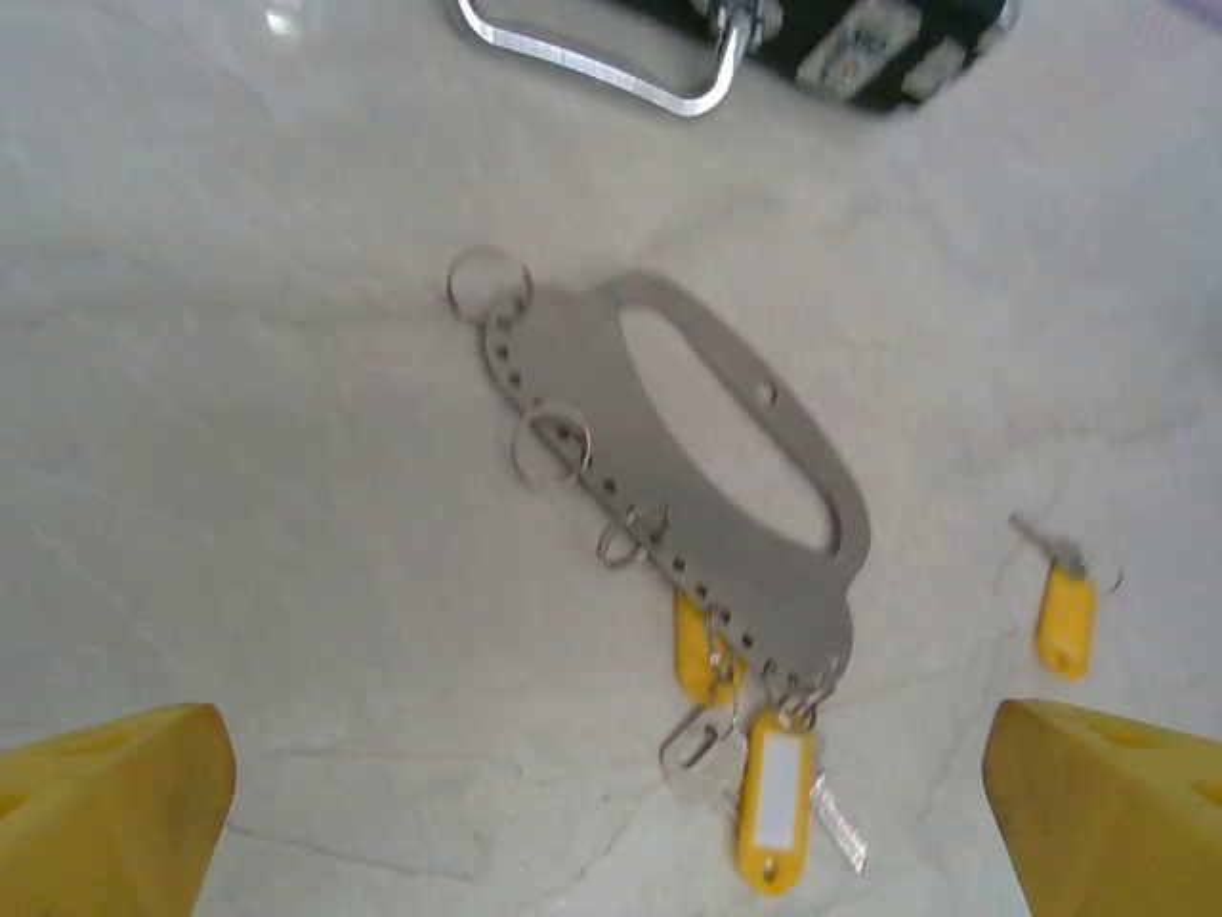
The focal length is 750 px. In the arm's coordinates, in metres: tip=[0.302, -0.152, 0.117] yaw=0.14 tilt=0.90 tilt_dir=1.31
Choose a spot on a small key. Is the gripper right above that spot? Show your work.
Small key: at (1066, 606)
Going straight down, the gripper lands at: (416, 739)
Offset right in the image ~ 0.241 m
Offset up in the image ~ 0.045 m
Image right, in the arm's axes = (cos(yaw), sin(yaw)) = (cos(0.14), sin(0.14)) = (0.990, 0.140)
Image up, in the arm's axes = (-sin(yaw), cos(yaw)) = (-0.140, 0.990)
Move = offset right * image right + offset up * image up = 0.241 * (0.990, 0.140) + 0.045 * (-0.140, 0.990) = (0.232, 0.078) m
New position = tip + move = (0.302, -0.152) + (0.232, 0.078) = (0.534, -0.074) m
Length of the move = sqrt(0.232**2 + 0.078**2) = 0.245 m
Lined up (within 0.02 m)? 0.245 >= 0.02, so no
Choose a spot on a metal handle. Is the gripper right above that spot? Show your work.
Metal handle: at (524, 39)
Going straight down, the gripper lands at: (416, 739)
Offset right in the image ~ 0.012 m
Offset up in the image ~ 0.210 m
Image right, in the arm's axes = (cos(yaw), sin(yaw)) = (cos(0.14), sin(0.14)) = (0.990, 0.140)
Image up, in the arm's axes = (-sin(yaw), cos(yaw)) = (-0.140, 0.990)
Move = offset right * image right + offset up * image up = 0.012 * (0.990, 0.140) + 0.210 * (-0.140, 0.990) = (-0.018, 0.210) m
New position = tip + move = (0.302, -0.152) + (-0.018, 0.210) = (0.284, 0.058) m
Length of the move = sqrt((-0.018)**2 + 0.210**2) = 0.211 m
Lined up (within 0.02 m)? 0.211 >= 0.02, so no
